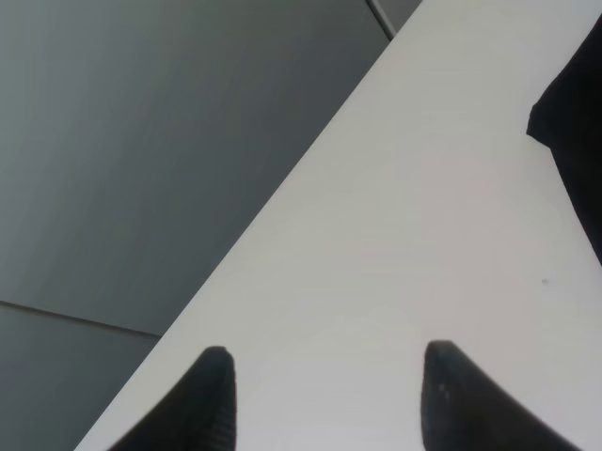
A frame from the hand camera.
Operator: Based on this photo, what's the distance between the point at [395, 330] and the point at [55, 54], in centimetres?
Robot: 27.0 cm
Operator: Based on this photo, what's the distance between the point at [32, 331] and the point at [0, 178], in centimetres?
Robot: 15.2 cm
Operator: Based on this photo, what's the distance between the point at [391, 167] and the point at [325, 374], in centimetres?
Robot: 12.8 cm
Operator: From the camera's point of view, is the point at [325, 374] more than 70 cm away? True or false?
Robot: false
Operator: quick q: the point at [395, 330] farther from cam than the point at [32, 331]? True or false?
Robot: false
